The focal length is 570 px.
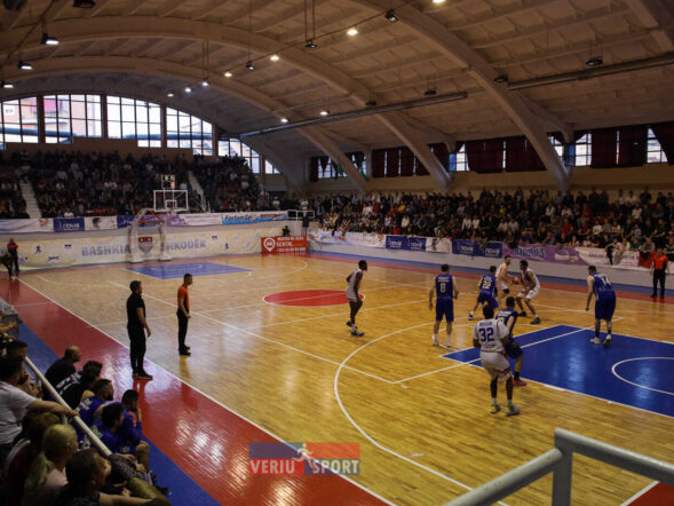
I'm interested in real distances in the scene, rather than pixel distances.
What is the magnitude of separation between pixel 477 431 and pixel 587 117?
24.4m

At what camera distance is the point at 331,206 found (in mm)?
42078

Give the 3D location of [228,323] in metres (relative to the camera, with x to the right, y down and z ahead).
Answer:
(-2.95, 1.91, 15.41)

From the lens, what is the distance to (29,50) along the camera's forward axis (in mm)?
25831

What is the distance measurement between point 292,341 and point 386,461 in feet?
21.2

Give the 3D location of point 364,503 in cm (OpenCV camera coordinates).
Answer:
(31, 278, 625)

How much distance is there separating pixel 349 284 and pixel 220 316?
4479 millimetres

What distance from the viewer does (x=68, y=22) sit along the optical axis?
22944 mm

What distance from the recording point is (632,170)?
27.2 metres

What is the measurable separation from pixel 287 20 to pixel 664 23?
575 inches

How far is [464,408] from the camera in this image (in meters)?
9.04

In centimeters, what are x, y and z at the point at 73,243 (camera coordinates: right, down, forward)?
(-1312, -48, 2852)

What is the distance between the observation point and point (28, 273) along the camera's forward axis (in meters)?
26.2

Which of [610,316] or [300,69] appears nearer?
[610,316]

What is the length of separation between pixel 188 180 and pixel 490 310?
34878mm

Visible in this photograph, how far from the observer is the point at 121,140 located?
41544 mm

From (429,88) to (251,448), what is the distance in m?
24.5

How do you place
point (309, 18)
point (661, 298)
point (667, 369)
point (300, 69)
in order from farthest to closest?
point (300, 69), point (309, 18), point (661, 298), point (667, 369)

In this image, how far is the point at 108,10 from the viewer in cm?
2362

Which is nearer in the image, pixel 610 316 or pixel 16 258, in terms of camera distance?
pixel 610 316

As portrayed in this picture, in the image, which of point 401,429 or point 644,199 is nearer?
point 401,429

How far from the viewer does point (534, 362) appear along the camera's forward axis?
38.2 feet

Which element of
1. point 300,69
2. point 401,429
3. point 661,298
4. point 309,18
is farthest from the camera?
point 300,69
